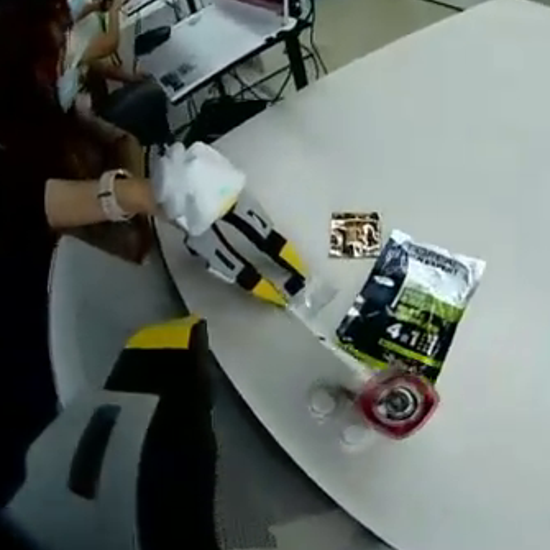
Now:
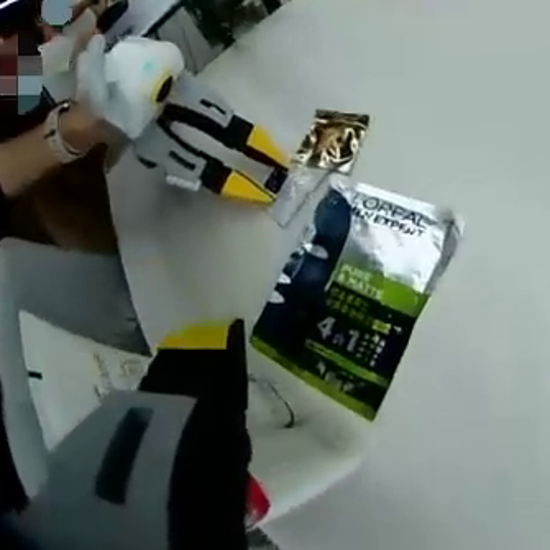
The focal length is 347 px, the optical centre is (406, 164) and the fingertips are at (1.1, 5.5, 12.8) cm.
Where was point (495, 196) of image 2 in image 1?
[500, 254]
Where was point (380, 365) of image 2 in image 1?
[434, 353]
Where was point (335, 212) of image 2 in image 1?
[394, 257]
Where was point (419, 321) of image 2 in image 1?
[459, 327]
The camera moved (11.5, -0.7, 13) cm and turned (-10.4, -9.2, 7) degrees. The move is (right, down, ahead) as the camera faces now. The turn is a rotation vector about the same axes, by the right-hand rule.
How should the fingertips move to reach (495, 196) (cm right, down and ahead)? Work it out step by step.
Same point in image 1: (500, 254)
Lens distortion: too large to triangulate
Estimated depth ≈ 24.6 cm
Right of the camera = (x − centre x) × depth / focal length = (495 − 406) × 24.6 / 347 = 6.3 cm
Down from the camera = (y − centre y) × depth / focal length = (196 − 164) × 24.6 / 347 = 2.3 cm
From the fingertips = (right, down, depth) − fingertips = (6.3, 2.3, 24.6) − (1.1, 5.5, 12.8) = (5.2, -3.2, 11.8) cm
Is that point where the fingertips would close? no
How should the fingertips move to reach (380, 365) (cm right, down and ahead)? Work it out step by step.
Same point in image 1: (434, 353)
Lens distortion: too large to triangulate
Estimated depth ≈ 19.5 cm
Right of the camera ≈ -1.7 cm
Down from the camera ≈ 12.9 cm
From the fingertips = (right, down, depth) − fingertips = (-1.7, 12.9, 19.5) − (1.1, 5.5, 12.8) = (-2.8, 7.4, 6.7) cm
Is that point where the fingertips would close? no
